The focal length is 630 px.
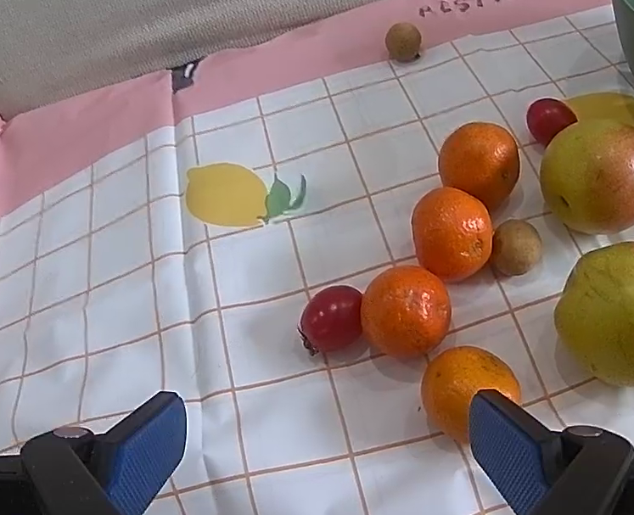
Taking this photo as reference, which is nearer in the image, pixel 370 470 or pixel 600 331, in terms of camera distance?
pixel 600 331

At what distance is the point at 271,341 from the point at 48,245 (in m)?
0.198

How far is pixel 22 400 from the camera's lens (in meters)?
0.338

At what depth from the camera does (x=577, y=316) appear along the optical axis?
258 mm

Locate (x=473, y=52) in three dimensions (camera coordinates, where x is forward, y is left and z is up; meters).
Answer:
(0.424, -0.110, 0.145)

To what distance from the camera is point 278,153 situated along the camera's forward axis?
40.7 cm

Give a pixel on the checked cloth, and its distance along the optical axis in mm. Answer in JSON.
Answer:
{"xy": [86, 297], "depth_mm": 376}

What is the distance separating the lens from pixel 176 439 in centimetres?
13.4

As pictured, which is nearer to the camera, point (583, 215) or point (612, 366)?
point (612, 366)

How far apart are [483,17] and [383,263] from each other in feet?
0.778

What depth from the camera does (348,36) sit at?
464mm

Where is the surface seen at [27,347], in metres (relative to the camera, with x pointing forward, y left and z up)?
(0.367, 0.182, -0.057)

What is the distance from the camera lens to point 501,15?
0.449 m

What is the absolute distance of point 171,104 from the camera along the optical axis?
1.511 feet

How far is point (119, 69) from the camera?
527 millimetres

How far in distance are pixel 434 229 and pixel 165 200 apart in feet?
0.605

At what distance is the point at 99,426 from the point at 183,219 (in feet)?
0.460

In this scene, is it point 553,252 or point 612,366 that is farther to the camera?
point 553,252
